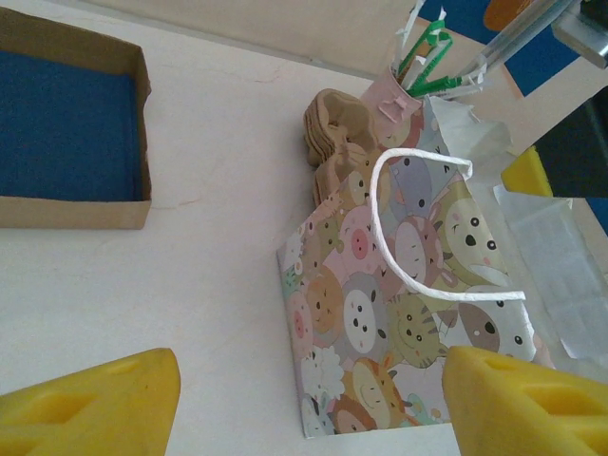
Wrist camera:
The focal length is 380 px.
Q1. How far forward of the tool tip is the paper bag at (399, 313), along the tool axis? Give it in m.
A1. 0.15 meters along the approach axis.

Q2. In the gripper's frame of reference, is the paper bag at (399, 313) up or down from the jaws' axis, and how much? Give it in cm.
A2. It's 10 centimeters down.

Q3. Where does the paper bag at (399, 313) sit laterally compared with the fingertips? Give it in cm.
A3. 7 centimeters to the right, roughly.

